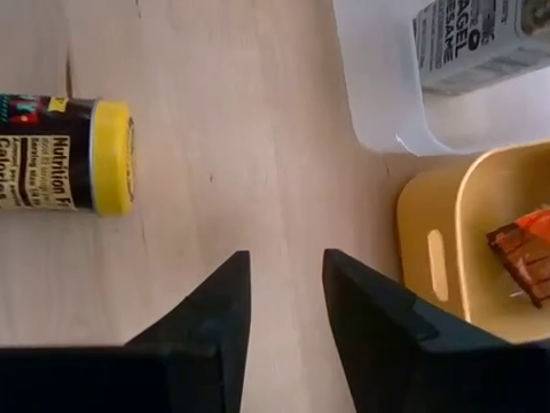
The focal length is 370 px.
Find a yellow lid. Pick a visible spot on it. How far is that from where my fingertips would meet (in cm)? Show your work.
Where the fingertips would meet: at (286, 271), depth ≈ 10.9 cm
Yellow lid: at (110, 121), depth ≈ 14.2 cm
Ahead = object depth - fingertip depth = 14.2 - 10.9 = 3.3 cm
Right of the fingertips ≈ -6.4 cm
Down from the fingertips ≈ -5.2 cm
Total distance = √(ahead² + right² + down²) = √(3.3² + (-6.4)² + (-5.2)²) = 8.9 cm
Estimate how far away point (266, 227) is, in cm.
20.4
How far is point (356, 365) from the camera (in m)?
0.081
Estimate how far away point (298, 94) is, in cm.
20.6
